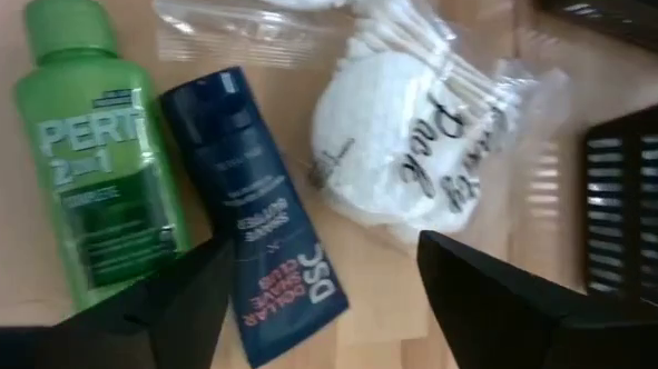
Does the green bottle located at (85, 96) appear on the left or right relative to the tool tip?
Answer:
Left, no doubt.
